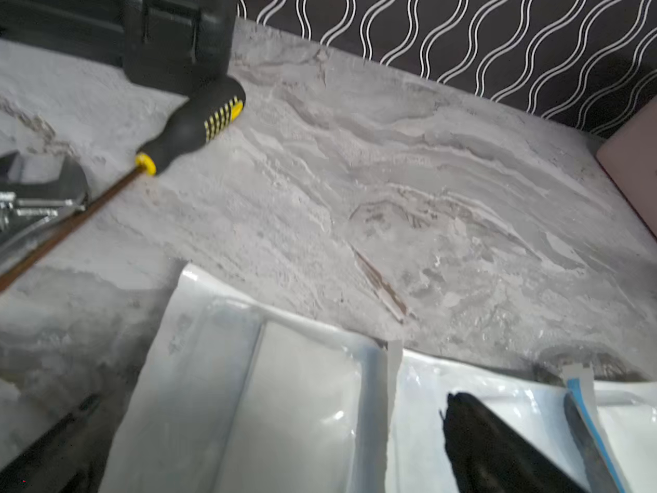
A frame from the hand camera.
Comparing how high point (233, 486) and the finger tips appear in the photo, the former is lower.
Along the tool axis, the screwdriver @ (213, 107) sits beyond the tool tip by 17.3 centimetres.
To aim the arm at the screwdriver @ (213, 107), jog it 4.6 centimetres left and 4.7 centimetres up.
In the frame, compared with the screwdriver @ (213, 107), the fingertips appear lower.
